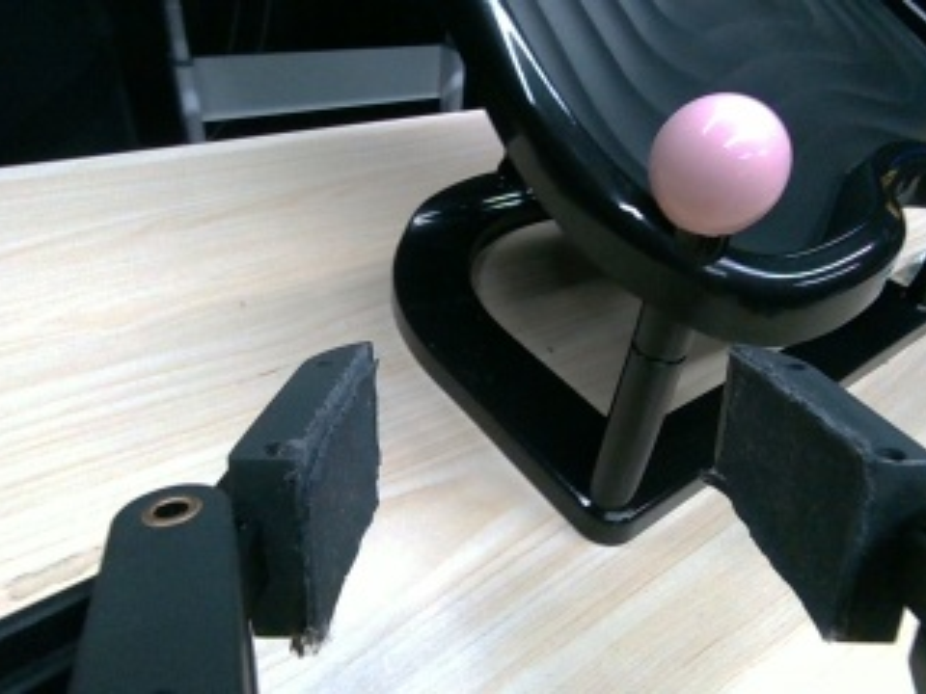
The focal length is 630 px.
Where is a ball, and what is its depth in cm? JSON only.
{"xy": [721, 148], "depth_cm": 13.7}
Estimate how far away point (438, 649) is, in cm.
18.2
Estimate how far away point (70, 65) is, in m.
1.173
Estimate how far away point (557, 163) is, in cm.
15.9
